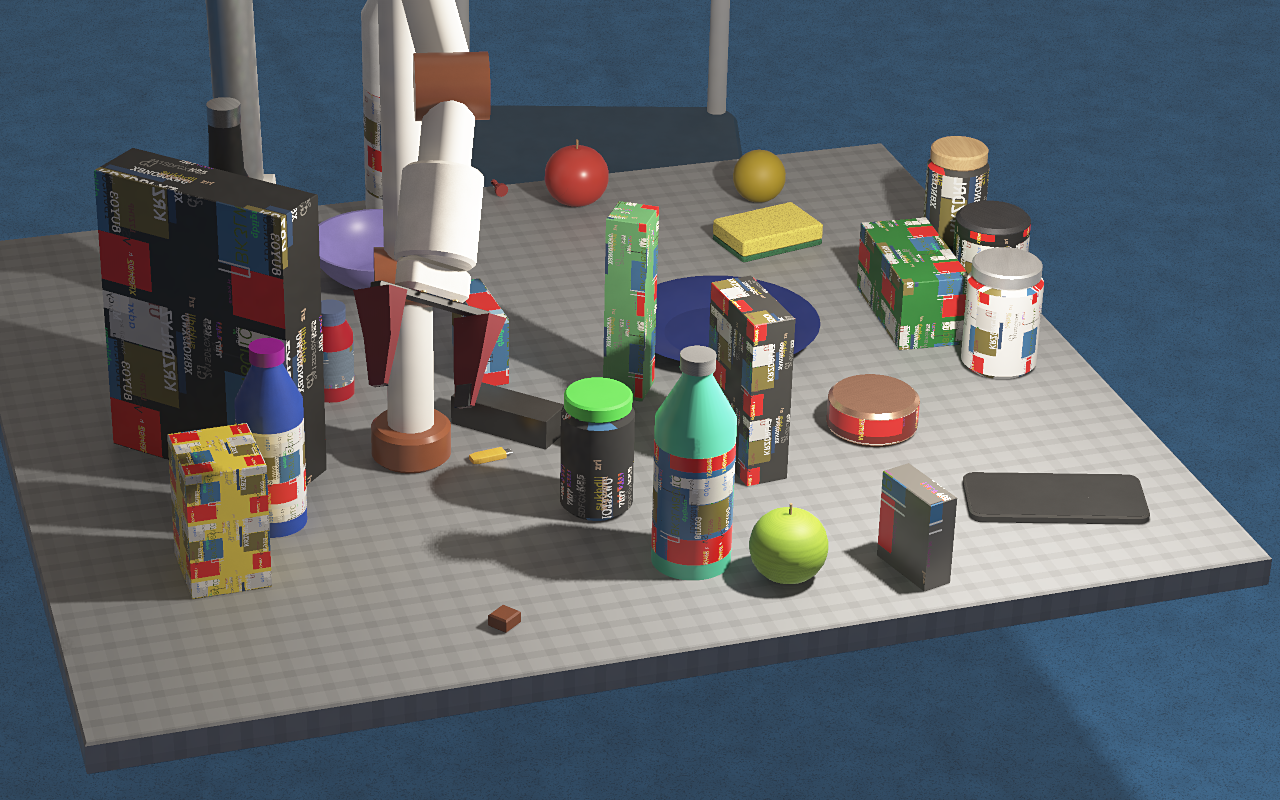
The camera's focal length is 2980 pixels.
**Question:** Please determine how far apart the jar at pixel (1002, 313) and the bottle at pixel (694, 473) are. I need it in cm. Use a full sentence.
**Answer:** A string stretched from the jar at pixel (1002, 313) to the bottle at pixel (694, 473) would measure 47 centimeters.

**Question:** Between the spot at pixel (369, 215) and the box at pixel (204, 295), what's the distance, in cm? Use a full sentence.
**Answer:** The spot at pixel (369, 215) and the box at pixel (204, 295) sit about 50 centimeters from each other.

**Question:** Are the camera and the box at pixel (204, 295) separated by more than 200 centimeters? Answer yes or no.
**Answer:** Yes.

